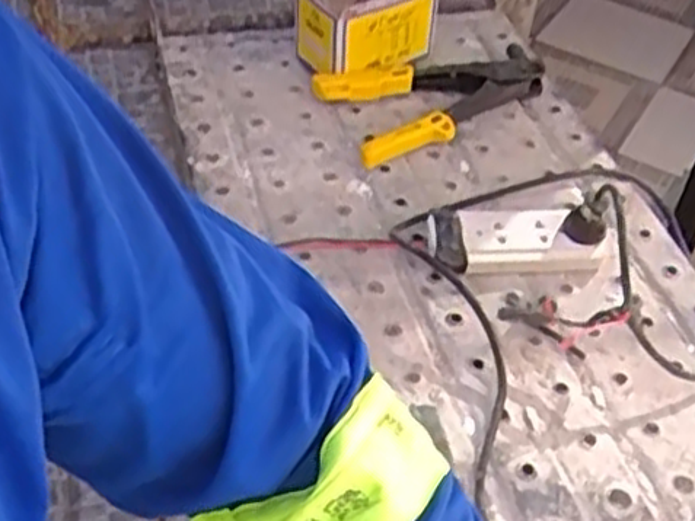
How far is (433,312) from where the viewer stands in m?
0.791

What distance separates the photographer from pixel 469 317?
77.1 cm

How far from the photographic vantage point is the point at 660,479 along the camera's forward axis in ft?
2.253

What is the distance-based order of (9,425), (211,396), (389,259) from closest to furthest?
(9,425), (211,396), (389,259)

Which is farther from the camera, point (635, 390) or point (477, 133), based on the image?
point (477, 133)

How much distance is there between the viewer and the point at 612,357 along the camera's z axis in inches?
30.44

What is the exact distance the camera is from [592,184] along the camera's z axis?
0.939 metres

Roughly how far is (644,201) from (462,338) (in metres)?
0.281

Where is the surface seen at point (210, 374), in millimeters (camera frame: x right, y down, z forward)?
(-46, 39, 320)

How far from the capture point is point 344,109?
0.982 meters

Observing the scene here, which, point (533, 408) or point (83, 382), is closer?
point (83, 382)

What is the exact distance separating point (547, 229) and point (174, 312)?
583 millimetres

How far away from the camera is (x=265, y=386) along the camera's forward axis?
0.334 metres

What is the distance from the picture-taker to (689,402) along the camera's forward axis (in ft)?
2.428

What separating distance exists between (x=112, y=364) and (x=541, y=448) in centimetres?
47.4

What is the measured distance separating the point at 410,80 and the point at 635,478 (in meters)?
0.496

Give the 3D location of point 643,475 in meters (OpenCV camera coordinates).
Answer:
(0.218, 0.159, 0.690)

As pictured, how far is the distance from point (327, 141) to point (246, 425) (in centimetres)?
64.8

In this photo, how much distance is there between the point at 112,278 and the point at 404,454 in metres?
0.143

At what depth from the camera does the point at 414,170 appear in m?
0.932

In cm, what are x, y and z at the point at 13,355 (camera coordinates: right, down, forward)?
(-8.6, 2.5, 24.7)

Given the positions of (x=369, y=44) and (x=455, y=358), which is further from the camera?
(x=369, y=44)

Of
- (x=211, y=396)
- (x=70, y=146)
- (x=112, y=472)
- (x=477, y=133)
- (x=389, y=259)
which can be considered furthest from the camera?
(x=477, y=133)
